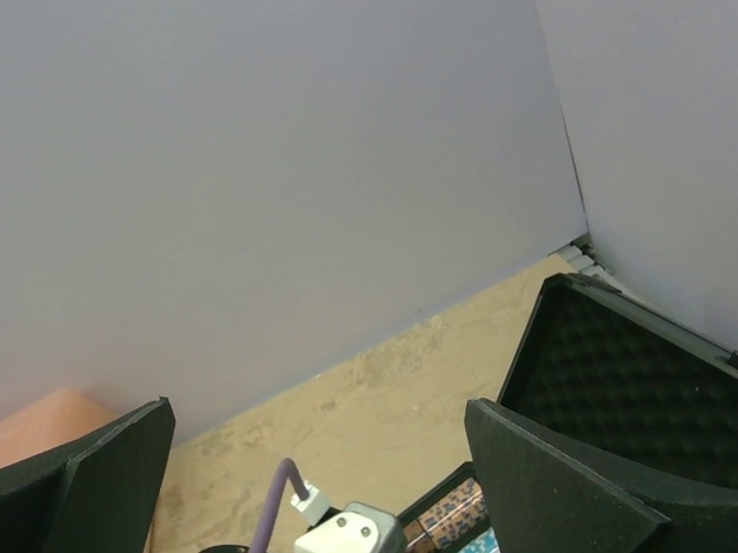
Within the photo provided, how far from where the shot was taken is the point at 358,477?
25.27 inches

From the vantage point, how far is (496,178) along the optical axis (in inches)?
28.25

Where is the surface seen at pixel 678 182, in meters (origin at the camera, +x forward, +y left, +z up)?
(0.548, -0.316, 0.096)

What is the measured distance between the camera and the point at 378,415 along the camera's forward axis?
69.8 cm

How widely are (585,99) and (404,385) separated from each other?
16.83 inches

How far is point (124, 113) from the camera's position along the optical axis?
55.4 centimetres

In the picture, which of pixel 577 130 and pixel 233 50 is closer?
pixel 233 50

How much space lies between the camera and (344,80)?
23.67 inches

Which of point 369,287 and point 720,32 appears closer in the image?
point 720,32

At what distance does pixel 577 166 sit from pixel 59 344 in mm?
761

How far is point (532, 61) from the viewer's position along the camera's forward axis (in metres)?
0.649

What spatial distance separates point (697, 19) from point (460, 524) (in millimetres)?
475

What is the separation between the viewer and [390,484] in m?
0.618

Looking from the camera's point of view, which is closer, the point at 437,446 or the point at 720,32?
the point at 720,32

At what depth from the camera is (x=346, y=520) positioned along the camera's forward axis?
317 millimetres

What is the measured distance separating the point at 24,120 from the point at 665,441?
0.685m

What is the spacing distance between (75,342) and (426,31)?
23.99 inches

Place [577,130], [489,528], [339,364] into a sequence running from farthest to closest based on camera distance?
[339,364] > [577,130] > [489,528]

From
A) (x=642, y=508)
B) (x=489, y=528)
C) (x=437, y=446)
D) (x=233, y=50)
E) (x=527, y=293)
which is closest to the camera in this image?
(x=642, y=508)

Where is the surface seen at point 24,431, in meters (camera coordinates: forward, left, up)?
(0.646, 0.465, -0.209)

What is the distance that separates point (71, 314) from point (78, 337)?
1.47 inches

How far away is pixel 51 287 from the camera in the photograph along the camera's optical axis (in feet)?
2.061

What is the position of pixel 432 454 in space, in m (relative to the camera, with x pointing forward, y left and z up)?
(0.625, -0.076, -0.216)
